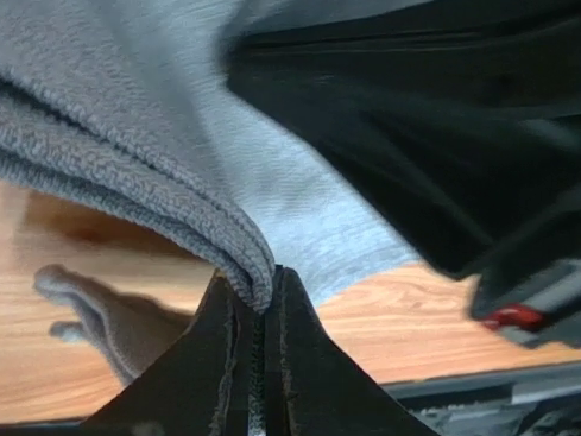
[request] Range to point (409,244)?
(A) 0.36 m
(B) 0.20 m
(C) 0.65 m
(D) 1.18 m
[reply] B
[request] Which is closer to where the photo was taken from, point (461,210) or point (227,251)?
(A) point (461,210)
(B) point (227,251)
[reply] B
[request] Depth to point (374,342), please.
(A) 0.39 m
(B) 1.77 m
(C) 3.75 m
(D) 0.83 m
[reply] A
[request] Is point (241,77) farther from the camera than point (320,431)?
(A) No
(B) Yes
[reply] B
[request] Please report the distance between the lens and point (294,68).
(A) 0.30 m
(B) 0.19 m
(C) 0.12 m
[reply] B
